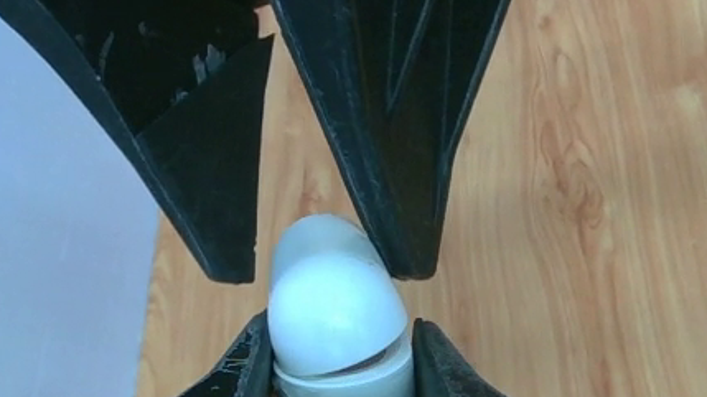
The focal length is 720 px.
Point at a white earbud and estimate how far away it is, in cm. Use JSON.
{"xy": [337, 313], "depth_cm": 11.5}
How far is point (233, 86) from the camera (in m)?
0.190
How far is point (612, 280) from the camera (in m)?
0.398
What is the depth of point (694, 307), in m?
0.372
